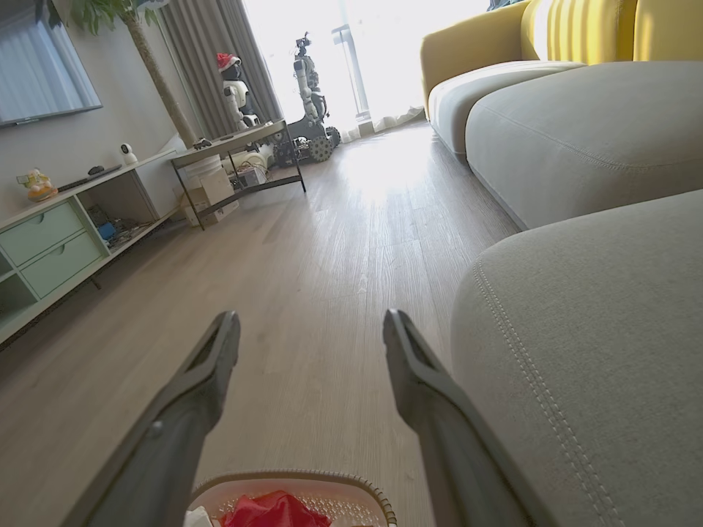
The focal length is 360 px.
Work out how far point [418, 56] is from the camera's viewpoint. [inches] 109.2 inches.
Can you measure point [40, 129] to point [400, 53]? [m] 3.131 meters.
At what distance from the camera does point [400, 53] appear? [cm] 362.8 centimeters.
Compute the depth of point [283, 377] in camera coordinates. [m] 0.883 meters.
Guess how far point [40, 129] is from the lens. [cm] 190.9 centimeters.
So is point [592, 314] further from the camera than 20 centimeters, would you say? Yes.
